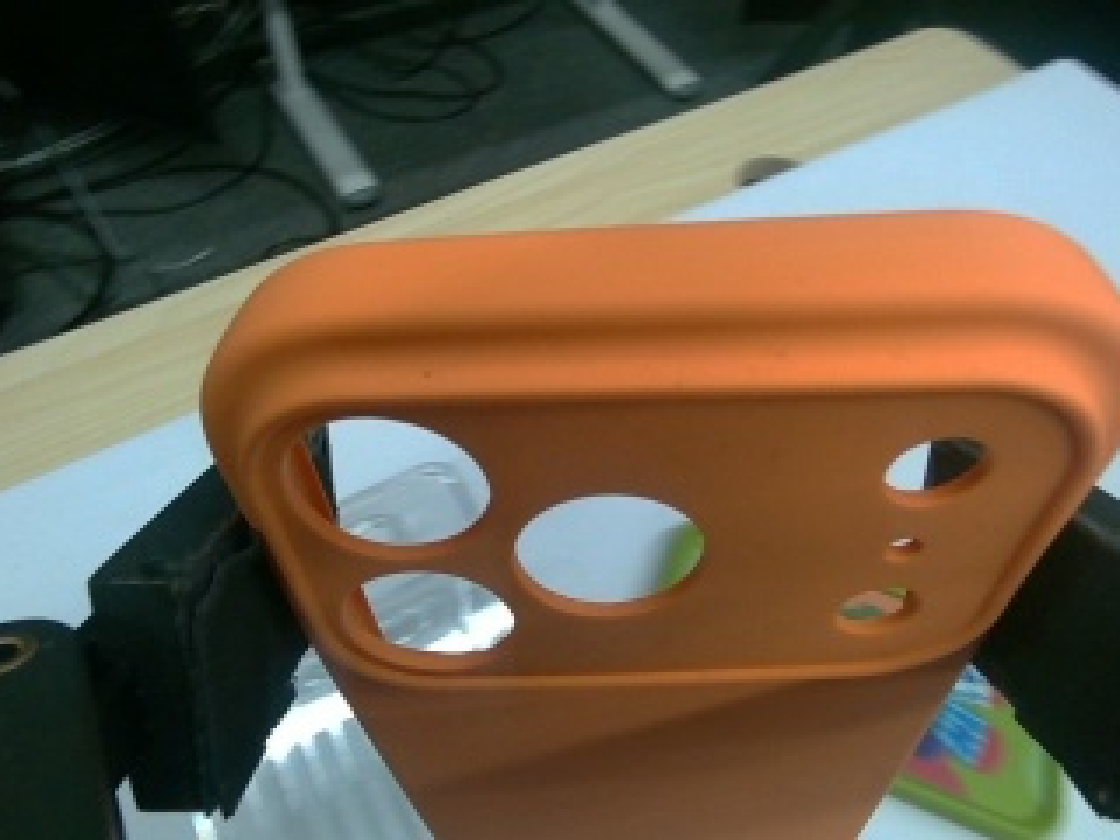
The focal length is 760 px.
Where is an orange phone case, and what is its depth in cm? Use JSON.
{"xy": [705, 369], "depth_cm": 5.3}
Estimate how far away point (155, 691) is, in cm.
6.6
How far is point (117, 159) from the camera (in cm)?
144.4
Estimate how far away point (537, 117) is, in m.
1.562
